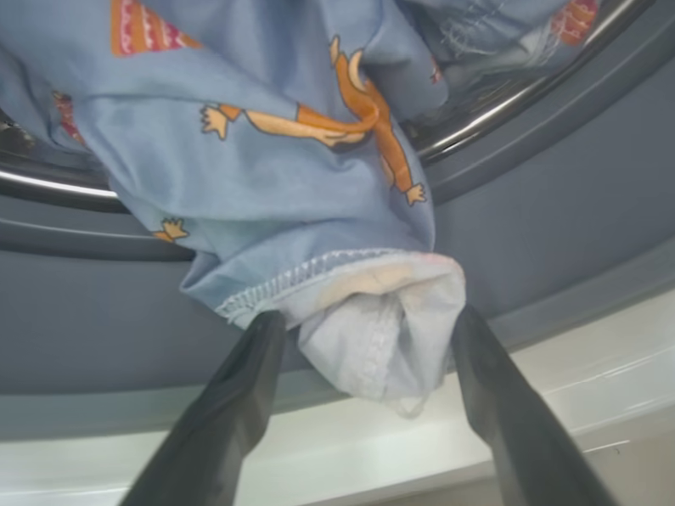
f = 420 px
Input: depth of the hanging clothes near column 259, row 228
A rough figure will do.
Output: 112 mm
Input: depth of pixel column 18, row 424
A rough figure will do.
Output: 110 mm
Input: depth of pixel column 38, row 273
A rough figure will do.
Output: 135 mm
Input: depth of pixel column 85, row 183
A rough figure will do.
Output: 168 mm
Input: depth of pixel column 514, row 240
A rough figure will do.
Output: 121 mm
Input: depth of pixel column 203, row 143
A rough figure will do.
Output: 103 mm
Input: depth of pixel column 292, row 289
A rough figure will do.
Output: 106 mm
